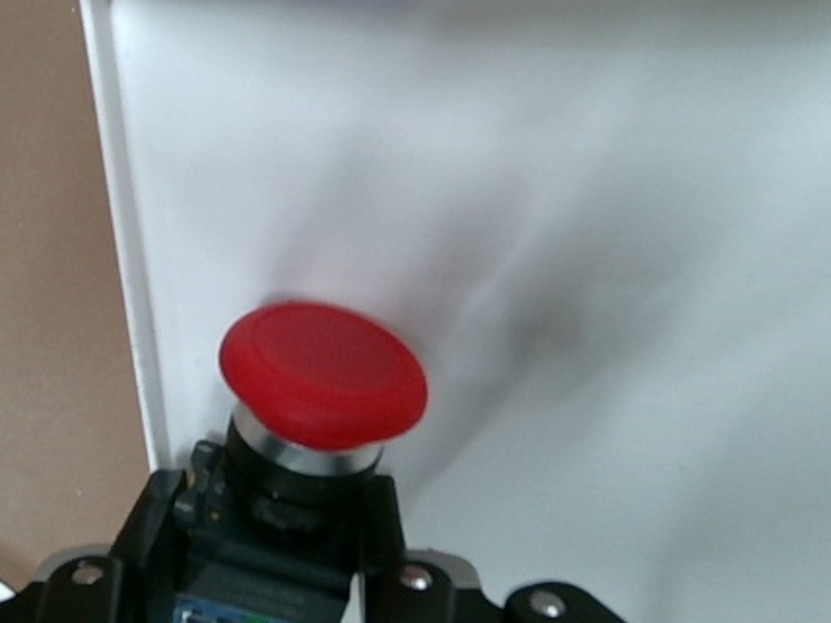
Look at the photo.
The red cap at pixel column 321, row 377 measures 0.040 meters across.
The red cap at pixel column 321, row 377 sits 0.138 meters from the camera.
